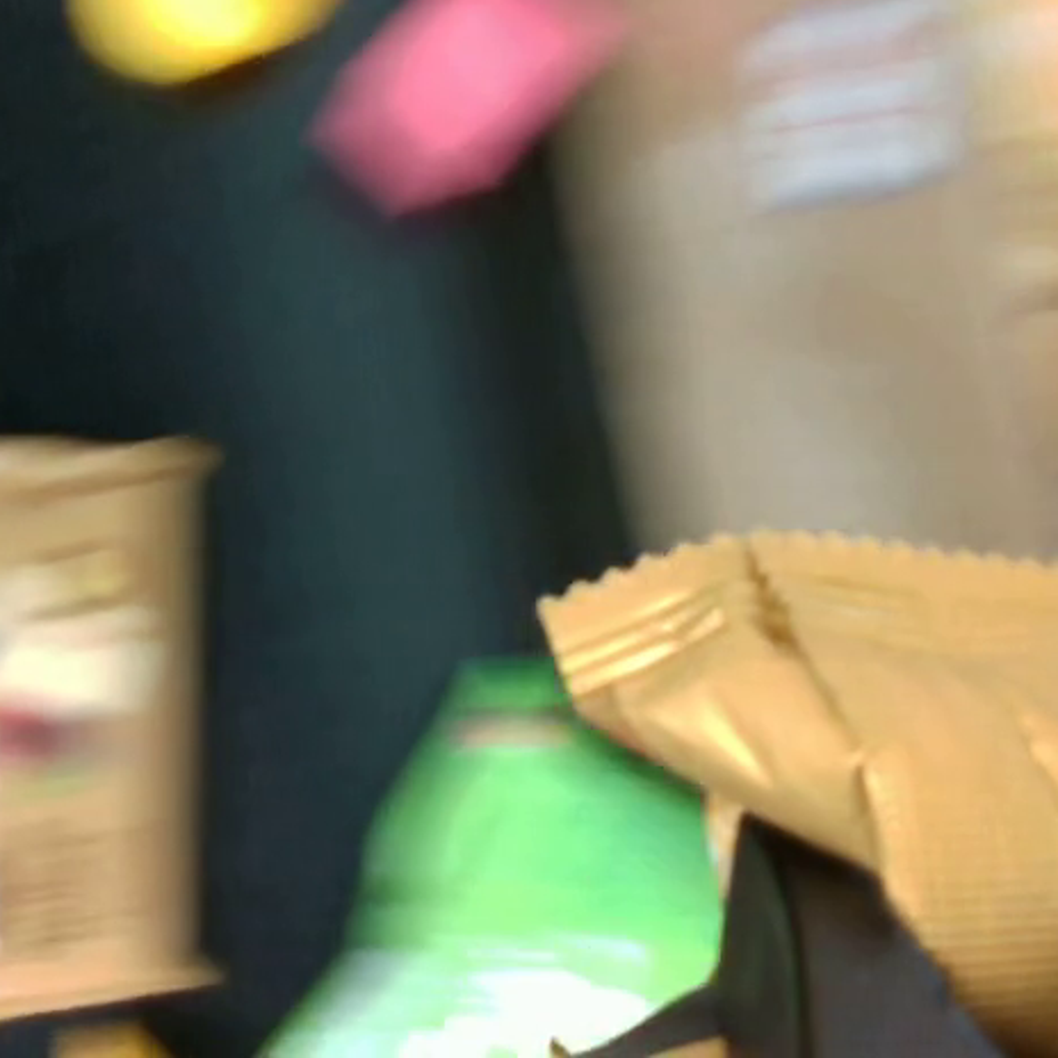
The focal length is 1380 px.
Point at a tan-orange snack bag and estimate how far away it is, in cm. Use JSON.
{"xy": [44, 550], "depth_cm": 37.3}
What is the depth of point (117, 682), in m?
0.37
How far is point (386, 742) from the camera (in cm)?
38.2
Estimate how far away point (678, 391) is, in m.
0.41
